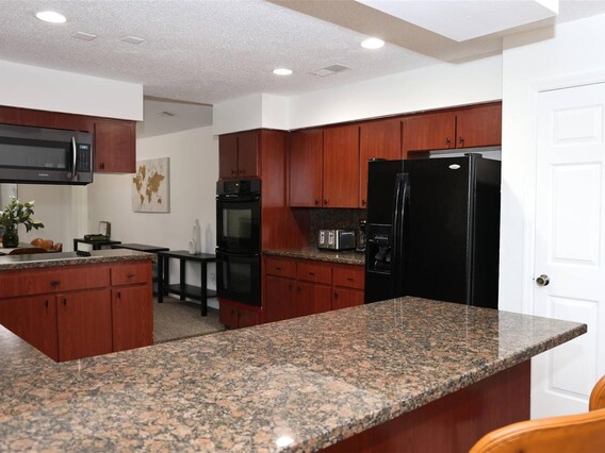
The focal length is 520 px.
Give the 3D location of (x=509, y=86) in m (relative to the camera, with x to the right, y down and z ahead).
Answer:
(1.30, -0.88, 3.21)

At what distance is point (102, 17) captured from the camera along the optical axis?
295 cm

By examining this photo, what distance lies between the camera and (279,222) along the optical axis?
519 centimetres

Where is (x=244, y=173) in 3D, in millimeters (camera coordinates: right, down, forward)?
(-589, -536, 5268)

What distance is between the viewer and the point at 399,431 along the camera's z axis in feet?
4.61

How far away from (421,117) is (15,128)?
123 inches

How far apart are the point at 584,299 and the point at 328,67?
7.99 feet

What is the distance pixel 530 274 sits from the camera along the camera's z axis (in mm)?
3093

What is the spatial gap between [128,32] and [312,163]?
7.33 feet

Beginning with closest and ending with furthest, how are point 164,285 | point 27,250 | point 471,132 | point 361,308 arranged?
point 361,308 → point 471,132 → point 27,250 → point 164,285

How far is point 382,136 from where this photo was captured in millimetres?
4378

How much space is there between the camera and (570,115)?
2913 mm

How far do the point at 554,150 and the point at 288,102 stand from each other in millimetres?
2838

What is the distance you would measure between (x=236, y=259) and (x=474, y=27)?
3.59 metres

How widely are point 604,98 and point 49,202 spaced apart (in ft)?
27.0

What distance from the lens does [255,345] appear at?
1507mm

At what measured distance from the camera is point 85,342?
155 inches

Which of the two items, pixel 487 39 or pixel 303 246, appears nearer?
pixel 487 39

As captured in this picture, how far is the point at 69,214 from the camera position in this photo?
358 inches

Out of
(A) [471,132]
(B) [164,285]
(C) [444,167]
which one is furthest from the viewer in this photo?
(B) [164,285]

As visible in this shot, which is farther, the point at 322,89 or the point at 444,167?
the point at 322,89

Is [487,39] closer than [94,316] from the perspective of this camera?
Yes

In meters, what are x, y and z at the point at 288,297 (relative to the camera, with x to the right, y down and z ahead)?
(-0.13, 0.66, 4.84)
